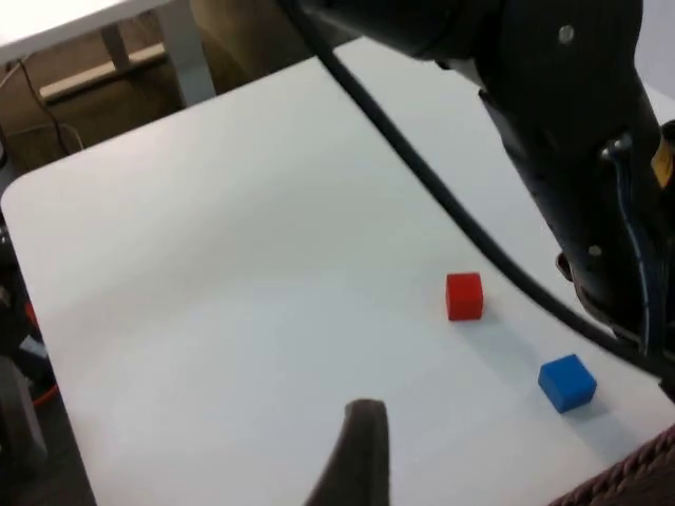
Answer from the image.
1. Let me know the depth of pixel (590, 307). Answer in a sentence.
The picture puts pixel (590, 307) at a depth of 30.7 cm.
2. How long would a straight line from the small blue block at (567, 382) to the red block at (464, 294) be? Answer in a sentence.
The real-world distance between the small blue block at (567, 382) and the red block at (464, 294) is approximately 10.9 cm.
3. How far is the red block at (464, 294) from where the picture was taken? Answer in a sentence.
The depth of the red block at (464, 294) is 54.6 cm.
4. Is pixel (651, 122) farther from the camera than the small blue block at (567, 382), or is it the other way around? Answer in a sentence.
From the camera's viewpoint, the farther of pixel (651, 122) and the small blue block at (567, 382) is the small blue block at (567, 382).
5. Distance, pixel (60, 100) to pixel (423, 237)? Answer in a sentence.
A string stretched from pixel (60, 100) to pixel (423, 237) would measure 229.0 cm.
